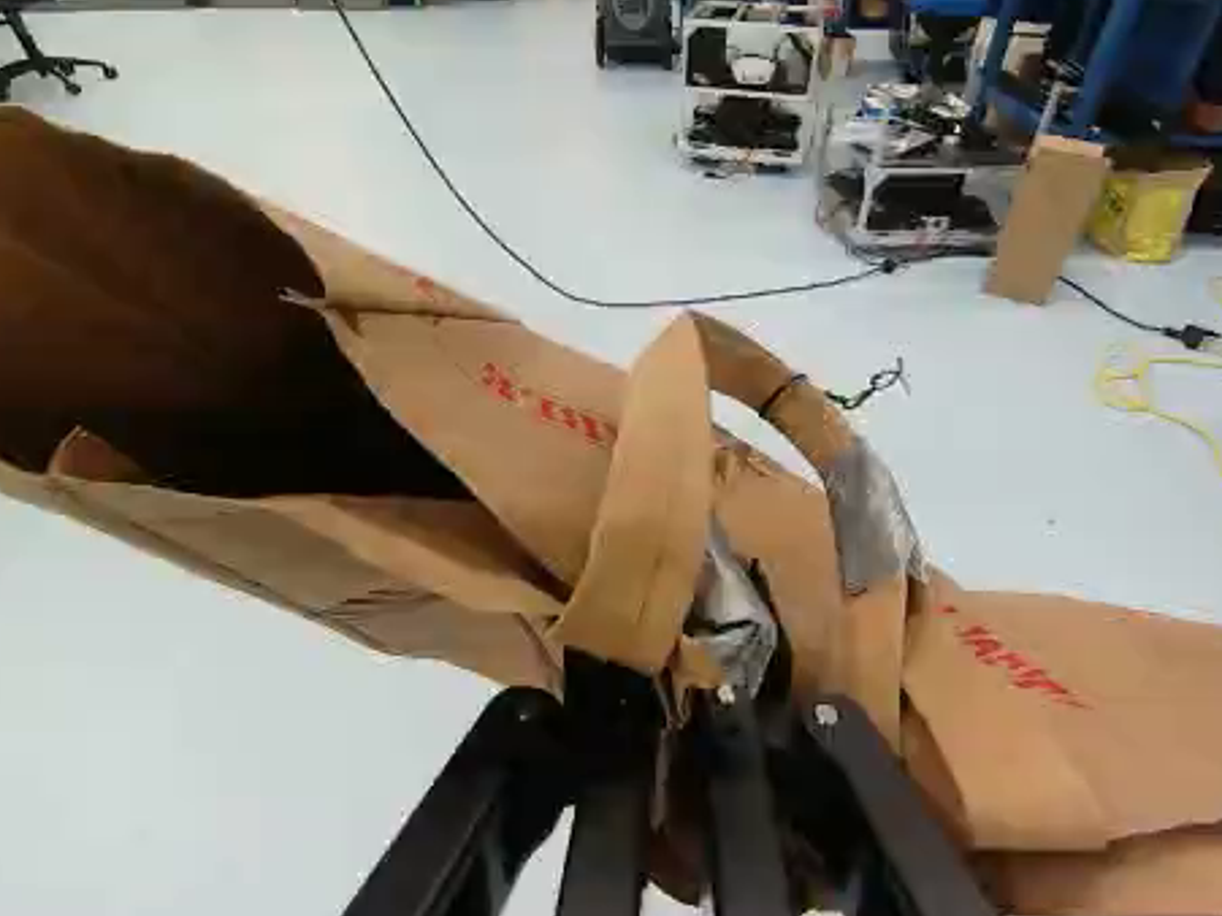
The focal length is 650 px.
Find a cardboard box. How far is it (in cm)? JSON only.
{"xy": [1063, 177], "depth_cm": 187.2}
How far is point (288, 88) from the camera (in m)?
3.653
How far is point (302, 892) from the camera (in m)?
0.823
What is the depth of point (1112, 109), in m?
2.239
